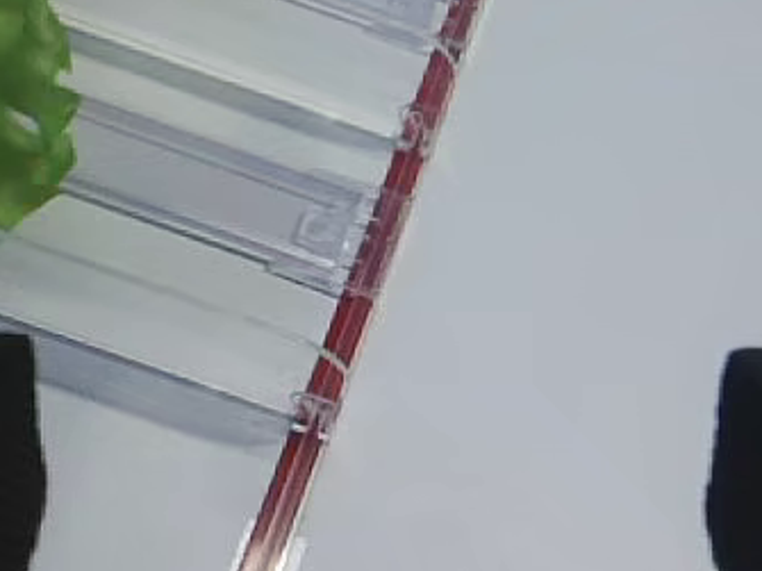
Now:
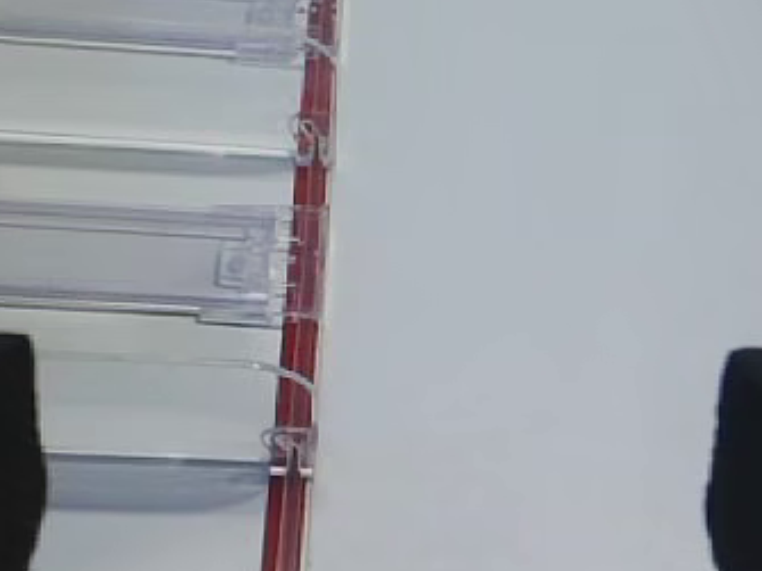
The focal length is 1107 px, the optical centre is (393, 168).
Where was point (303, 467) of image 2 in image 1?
[322, 432]
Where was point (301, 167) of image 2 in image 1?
[400, 152]
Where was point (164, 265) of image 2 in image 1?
[253, 209]
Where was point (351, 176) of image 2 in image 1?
[444, 174]
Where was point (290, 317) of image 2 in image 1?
[348, 291]
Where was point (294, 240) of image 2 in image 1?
[373, 219]
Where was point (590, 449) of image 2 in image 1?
[585, 496]
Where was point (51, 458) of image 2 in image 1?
[108, 356]
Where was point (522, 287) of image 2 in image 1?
[570, 326]
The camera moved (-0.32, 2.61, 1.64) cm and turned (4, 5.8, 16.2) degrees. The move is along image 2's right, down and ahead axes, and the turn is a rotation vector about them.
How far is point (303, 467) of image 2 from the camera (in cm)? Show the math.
In image 1: (322, 432)
Lens distortion: small
With the camera's turn undone = (322, 432) rotated by (-4, -5.8, -16.2) degrees = (297, 542)
Shift in y = 542 − 467 = 75 px
Pixels from centre = 542 − 168 = 374 px
Depth = (focal length × move down − pixels from centre × move ahead) ÷ shift = (1107 × 2.61 − 374 × 1.64) ÷ 75 = (2889.27 − 613.36) ÷ 75 = 2275.91 ÷ 75 = 30.3 cm
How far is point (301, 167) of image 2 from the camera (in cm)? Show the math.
In image 1: (400, 152)
Lens distortion: small
With the camera's turn undone = (400, 152) rotated by (-4, -5.8, -16.2) degrees = (295, 243)
Shift in y = 243 − 167 = 76 px
Pixels from centre = 243 − 168 = 75 px
Depth = (focal length × move down − pixels from centre × move ahead) ÷ shift = (1107 × 2.61 − 75 × 1.64) ÷ 76 = (2889.27 − 123) ÷ 76 = 2766.27 ÷ 76 = 36.4 cm
